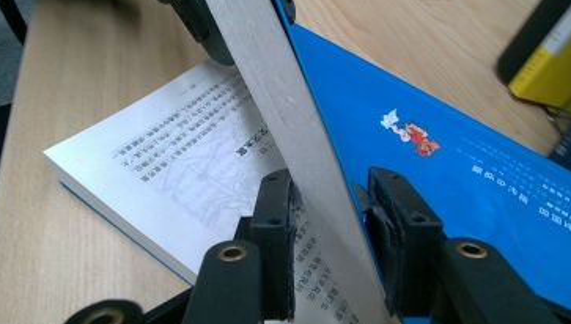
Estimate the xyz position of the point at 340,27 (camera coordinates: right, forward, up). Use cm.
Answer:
(4.9, 30.4, 11.9)

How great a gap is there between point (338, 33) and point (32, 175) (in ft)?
0.79

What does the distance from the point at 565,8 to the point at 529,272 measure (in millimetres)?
198

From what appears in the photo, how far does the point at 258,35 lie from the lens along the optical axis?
0.309 feet

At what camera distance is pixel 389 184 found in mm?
92

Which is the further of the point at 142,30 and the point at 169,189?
the point at 142,30

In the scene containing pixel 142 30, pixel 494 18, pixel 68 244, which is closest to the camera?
pixel 68 244

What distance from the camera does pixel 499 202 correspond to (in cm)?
16.5

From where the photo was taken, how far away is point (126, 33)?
25.4cm

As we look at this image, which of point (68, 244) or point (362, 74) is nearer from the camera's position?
point (68, 244)

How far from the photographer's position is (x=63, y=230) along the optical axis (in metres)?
0.16

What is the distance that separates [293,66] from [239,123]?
11.2 centimetres

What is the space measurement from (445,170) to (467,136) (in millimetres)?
34

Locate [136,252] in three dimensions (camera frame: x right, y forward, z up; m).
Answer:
(-0.068, 0.158, -0.041)

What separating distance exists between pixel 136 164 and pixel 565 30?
0.29 meters

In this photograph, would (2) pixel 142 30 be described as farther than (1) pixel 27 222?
Yes

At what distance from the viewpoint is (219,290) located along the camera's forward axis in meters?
0.06

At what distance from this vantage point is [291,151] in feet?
0.32

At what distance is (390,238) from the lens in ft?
0.27

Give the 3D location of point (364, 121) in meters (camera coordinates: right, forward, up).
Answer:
(0.044, 0.191, 0.023)

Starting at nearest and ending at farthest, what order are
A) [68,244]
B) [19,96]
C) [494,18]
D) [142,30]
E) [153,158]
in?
[68,244], [153,158], [19,96], [142,30], [494,18]

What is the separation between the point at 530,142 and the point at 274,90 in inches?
9.41

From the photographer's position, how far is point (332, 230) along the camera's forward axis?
0.315 ft
